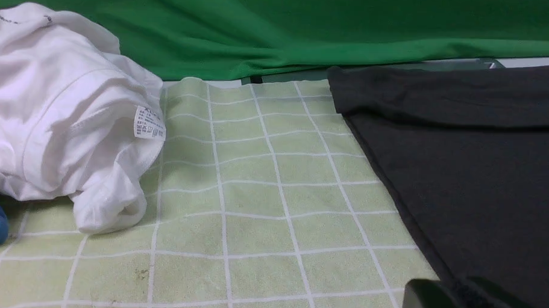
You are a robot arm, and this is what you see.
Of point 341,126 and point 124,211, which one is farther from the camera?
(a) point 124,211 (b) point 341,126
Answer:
(b)
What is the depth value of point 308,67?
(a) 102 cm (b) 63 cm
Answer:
(b)
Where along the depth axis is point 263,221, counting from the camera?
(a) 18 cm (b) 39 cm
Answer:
(b)
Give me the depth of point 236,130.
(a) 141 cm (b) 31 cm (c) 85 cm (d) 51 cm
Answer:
(d)
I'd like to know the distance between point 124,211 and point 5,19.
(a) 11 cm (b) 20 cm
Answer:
(b)
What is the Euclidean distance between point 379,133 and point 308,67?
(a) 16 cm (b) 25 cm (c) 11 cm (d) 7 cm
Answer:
(a)
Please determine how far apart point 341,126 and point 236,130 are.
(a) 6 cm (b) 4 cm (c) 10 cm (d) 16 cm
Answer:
(c)
